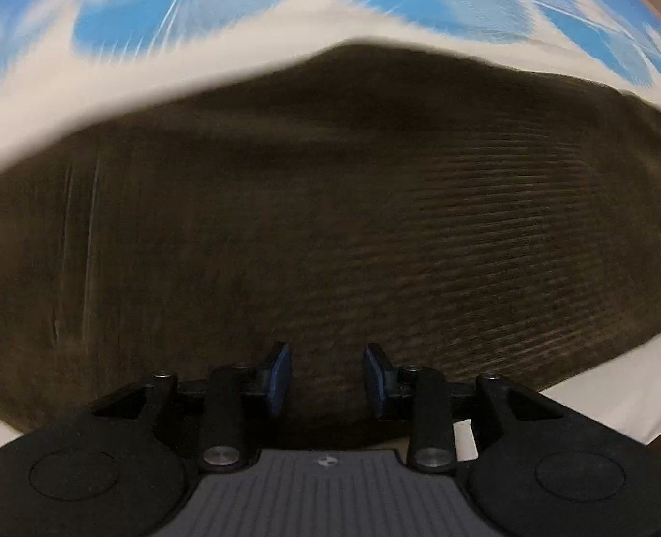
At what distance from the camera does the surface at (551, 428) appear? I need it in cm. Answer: 6.5 cm.
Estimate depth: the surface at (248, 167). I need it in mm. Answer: 180 mm.
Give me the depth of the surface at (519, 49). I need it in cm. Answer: 29.3 cm.
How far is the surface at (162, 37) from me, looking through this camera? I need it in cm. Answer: 24.8 cm.
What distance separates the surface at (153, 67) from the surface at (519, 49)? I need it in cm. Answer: 35.6 cm.
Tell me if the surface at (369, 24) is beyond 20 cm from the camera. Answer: Yes.
